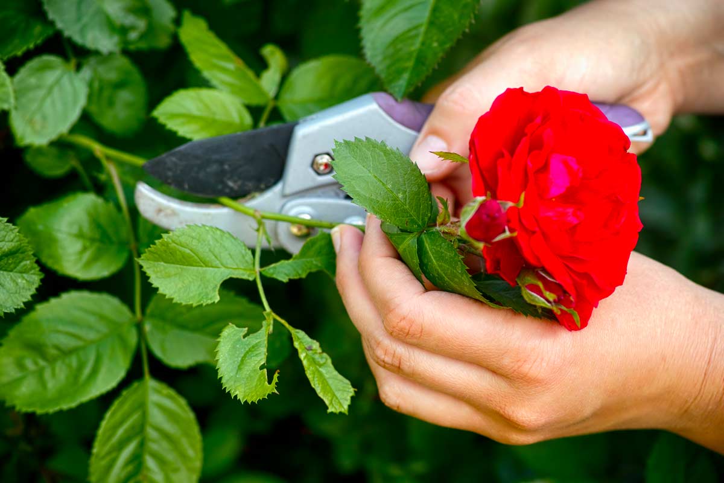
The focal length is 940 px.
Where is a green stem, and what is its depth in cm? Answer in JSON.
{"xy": [221, 199], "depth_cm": 34.6}
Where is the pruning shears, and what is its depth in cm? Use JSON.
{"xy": [294, 168], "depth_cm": 34.3}
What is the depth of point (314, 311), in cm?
46.6
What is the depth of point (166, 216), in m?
0.347
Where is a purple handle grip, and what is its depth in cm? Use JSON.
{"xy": [422, 111], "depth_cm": 34.9}
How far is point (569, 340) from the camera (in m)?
0.305
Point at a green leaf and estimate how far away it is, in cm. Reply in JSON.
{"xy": [194, 328], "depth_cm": 35.5}
